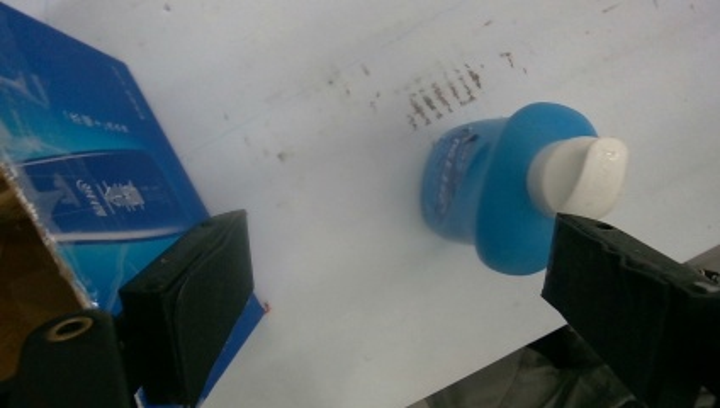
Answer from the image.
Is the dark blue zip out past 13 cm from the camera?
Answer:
no dark blue zip visible
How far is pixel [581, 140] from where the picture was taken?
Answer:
~13.4 cm
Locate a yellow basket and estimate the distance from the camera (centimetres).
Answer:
not visible
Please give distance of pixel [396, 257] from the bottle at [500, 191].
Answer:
~17.7 cm
